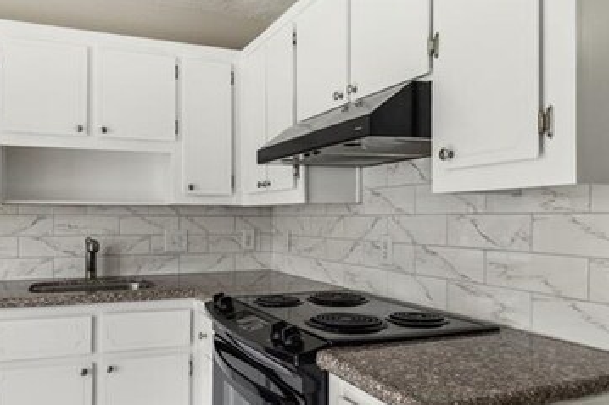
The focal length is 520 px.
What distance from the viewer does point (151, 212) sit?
2.91 metres

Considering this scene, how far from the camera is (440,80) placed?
1509mm

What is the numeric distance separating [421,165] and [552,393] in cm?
107

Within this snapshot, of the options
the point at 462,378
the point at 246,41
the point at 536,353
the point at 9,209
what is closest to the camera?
the point at 462,378

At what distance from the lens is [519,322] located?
168 cm

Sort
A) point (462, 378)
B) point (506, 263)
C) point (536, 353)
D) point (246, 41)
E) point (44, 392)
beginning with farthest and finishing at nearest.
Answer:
point (246, 41) > point (44, 392) > point (506, 263) > point (536, 353) > point (462, 378)

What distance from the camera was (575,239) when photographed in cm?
152

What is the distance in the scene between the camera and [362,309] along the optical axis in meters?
2.02

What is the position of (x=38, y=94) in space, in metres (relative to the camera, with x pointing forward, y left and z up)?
(2.38, 1.27, 0.52)

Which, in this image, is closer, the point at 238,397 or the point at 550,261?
the point at 550,261

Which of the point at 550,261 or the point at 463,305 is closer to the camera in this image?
the point at 550,261

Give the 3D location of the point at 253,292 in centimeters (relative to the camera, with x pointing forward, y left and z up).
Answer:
(241, 24, -42)

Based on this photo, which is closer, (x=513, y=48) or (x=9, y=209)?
(x=513, y=48)

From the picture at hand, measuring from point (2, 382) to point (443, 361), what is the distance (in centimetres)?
175

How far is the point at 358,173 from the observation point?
8.06ft

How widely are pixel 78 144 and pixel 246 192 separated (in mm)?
884

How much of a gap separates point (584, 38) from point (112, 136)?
6.82 feet

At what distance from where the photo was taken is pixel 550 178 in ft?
3.98

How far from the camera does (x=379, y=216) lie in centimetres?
231

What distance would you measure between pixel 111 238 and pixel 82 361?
0.83m

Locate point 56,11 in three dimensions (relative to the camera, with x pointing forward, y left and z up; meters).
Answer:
(2.74, 1.35, 1.04)

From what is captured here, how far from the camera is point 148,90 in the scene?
263 centimetres

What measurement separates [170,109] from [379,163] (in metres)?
1.14
